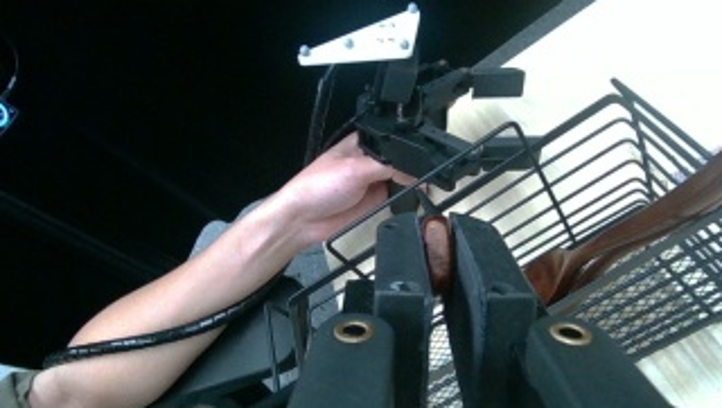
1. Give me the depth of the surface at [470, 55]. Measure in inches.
Maybe 44.1 in.
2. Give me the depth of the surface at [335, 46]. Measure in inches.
Maybe 12.4 in.
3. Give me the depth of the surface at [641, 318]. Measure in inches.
Maybe 11.1 in.
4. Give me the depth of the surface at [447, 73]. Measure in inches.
Maybe 15.3 in.
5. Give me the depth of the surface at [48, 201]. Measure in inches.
Maybe 42.3 in.
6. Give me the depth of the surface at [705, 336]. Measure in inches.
Maybe 10.3 in.
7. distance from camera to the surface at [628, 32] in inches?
The camera is 16.1 in from the surface at [628, 32].
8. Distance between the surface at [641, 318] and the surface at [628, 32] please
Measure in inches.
I get 10.1 in.
